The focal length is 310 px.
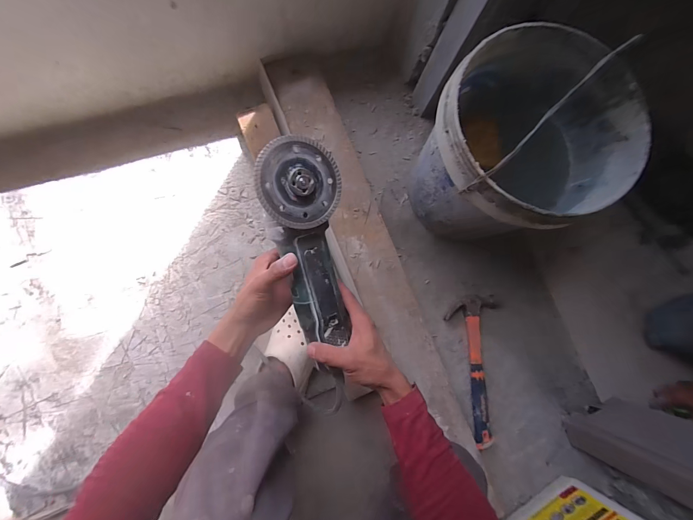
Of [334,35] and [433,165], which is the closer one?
[433,165]

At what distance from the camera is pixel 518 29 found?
0.449 metres

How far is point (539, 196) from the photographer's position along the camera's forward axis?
626 millimetres

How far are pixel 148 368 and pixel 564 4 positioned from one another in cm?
98.9

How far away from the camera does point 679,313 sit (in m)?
0.654

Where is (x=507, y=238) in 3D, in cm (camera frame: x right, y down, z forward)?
(38.4, -5.1, 73.1)

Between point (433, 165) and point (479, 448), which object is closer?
point (433, 165)

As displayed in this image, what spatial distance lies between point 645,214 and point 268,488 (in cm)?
104.2

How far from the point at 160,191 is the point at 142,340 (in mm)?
314

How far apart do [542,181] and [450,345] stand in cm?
39.9

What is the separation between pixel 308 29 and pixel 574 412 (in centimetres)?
103.9

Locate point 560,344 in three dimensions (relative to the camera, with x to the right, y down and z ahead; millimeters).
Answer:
(522, 205, 749)

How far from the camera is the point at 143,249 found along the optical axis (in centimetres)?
64.0

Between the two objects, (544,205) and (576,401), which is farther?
(576,401)

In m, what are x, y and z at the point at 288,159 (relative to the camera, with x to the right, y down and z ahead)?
(-0.063, -0.109, 0.333)

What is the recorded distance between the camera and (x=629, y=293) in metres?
0.777

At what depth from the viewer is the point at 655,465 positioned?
1.712ft

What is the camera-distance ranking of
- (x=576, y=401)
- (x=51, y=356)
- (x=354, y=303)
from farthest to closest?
(x=576, y=401), (x=51, y=356), (x=354, y=303)

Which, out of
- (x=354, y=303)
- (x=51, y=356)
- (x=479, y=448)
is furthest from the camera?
(x=479, y=448)

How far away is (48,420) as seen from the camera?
0.564 metres

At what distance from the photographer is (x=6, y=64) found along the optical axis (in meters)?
0.491

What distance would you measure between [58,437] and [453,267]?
0.869 m

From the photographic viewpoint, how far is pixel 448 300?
2.449 feet
